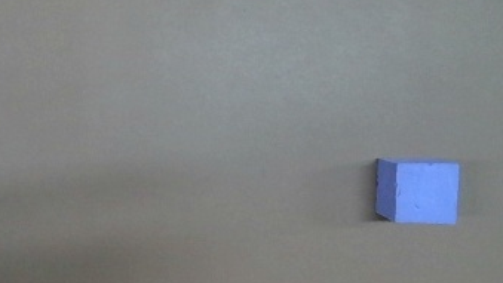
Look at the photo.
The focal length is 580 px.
How far does the camera sit from the purple cube seen at (419, 190)? Give it in cm. Leave out the unit.
53.9

the purple cube seen at (419, 190) how wide
Give it in cm. Leave out the unit.
7.5

